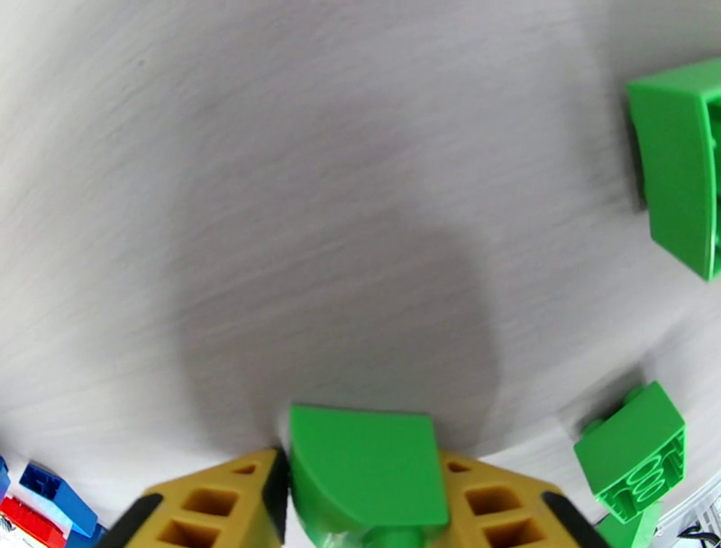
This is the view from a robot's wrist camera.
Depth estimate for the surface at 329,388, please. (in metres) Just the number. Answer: 0.075
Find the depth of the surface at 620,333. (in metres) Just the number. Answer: 0.070
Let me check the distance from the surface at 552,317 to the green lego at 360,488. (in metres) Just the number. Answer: 0.049
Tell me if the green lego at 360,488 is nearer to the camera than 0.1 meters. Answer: Yes
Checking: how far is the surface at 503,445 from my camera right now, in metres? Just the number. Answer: 0.087
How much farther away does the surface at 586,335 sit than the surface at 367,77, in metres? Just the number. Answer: 0.023
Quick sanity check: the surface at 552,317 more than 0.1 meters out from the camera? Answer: No
